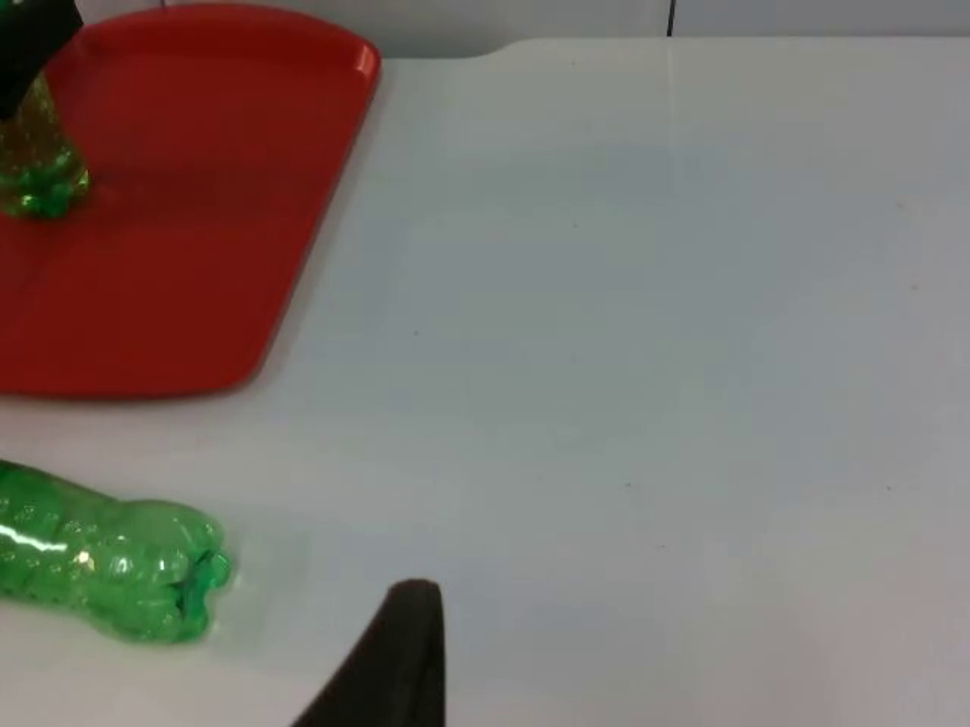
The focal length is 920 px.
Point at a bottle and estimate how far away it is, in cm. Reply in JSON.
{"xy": [137, 567], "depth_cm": 38.9}
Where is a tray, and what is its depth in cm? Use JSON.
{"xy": [214, 117], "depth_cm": 67.0}
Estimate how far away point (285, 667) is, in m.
0.405
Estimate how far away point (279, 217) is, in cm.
59.8
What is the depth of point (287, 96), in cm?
68.5
